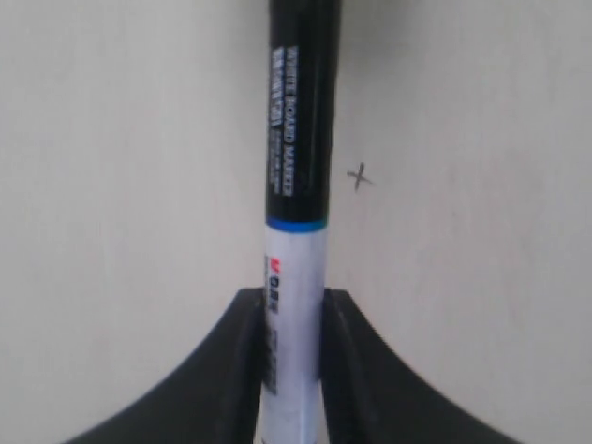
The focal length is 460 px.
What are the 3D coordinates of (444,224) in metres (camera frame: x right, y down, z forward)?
(0.050, 0.001, 0.156)

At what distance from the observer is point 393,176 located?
0.153 meters

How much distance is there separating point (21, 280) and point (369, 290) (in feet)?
0.465

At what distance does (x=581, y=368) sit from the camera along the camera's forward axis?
16.6cm

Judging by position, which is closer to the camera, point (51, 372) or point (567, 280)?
point (567, 280)

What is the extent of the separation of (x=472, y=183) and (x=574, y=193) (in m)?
0.031

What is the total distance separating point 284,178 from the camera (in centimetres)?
9.5

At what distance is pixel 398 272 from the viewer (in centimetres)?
16.5

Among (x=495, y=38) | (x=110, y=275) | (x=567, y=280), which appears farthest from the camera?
(x=110, y=275)

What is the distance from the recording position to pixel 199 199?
0.548 ft

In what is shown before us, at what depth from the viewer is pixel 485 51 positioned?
0.449 ft

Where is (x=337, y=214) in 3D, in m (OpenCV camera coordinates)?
(0.015, -0.002, 0.161)

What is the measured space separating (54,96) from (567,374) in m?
0.206

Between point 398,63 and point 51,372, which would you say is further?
point 51,372

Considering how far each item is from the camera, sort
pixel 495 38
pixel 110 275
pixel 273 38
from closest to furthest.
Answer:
pixel 273 38 < pixel 495 38 < pixel 110 275

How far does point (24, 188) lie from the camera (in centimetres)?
17.8

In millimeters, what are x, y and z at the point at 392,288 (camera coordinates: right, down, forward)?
(35, 24, 167)

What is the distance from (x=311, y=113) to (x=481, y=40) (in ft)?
0.250

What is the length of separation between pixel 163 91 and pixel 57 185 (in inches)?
2.27

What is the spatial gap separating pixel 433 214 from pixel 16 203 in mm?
157

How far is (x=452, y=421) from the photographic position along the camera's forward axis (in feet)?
0.219

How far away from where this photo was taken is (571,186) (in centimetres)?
14.6

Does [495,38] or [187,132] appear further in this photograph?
[187,132]
